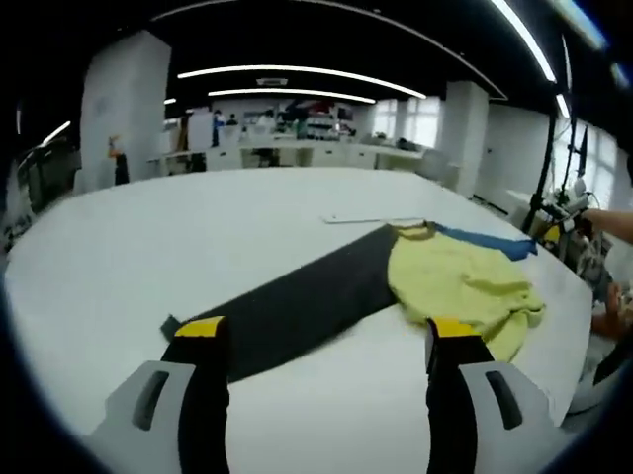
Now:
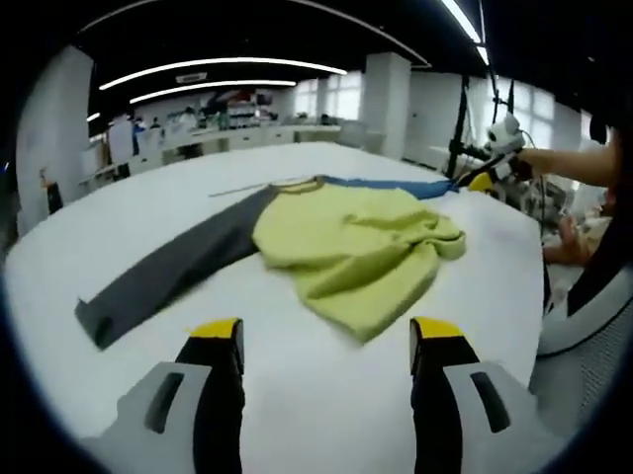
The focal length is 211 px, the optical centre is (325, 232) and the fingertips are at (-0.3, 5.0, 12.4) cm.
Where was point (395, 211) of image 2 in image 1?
[499, 277]
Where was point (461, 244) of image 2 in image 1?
[541, 314]
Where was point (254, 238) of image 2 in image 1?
[390, 285]
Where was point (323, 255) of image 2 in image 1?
[447, 312]
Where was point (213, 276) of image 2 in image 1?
[359, 323]
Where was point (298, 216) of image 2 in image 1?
[422, 268]
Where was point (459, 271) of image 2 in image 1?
[537, 338]
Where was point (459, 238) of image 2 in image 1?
[541, 309]
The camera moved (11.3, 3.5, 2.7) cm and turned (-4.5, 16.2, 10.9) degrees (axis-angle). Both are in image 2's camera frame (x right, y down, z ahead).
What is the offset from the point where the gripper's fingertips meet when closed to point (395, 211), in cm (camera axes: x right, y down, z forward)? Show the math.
Match in image 1: (499, 277)
Lens distortion: too large to triangulate
Estimated depth ≈ 31.4 cm
Right of the camera ≈ 10.8 cm
Down from the camera ≈ -3.2 cm
From the fingertips = (right, down, depth) − fingertips = (10.8, -3.2, 31.4) − (-0.3, 5.0, 12.4) = (11.1, -8.2, 19.0) cm
Between the fingers? no
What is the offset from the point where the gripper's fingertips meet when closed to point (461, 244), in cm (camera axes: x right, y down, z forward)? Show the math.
Match in image 1: (541, 314)
Lens distortion: too large to triangulate
Estimated depth ≈ 25.6 cm
Right of the camera ≈ 19.5 cm
Down from the camera ≈ 1.7 cm
From the fingertips = (right, down, depth) − fingertips = (19.5, 1.7, 25.6) − (-0.3, 5.0, 12.4) = (19.8, -3.3, 13.2) cm
Between the fingers? no
